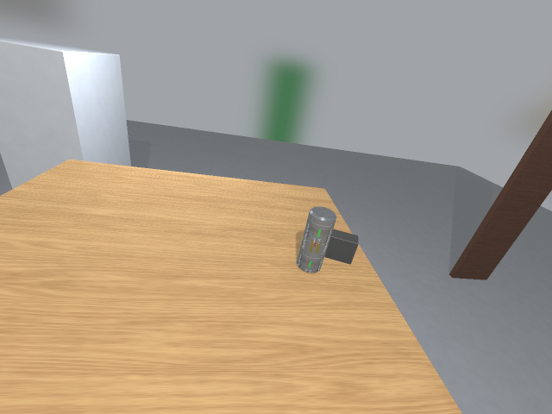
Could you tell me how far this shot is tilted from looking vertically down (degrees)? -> 62
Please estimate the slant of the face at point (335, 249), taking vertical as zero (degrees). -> 0
